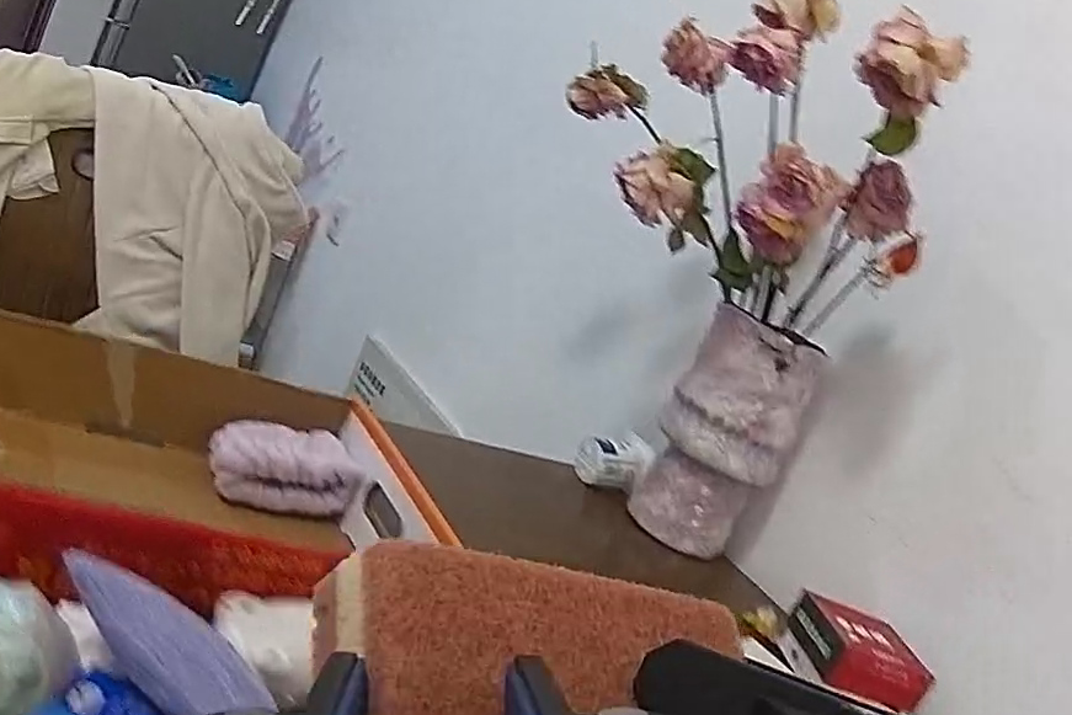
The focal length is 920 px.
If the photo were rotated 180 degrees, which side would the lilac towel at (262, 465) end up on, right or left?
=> Right
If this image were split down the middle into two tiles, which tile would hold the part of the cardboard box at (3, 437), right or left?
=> Left
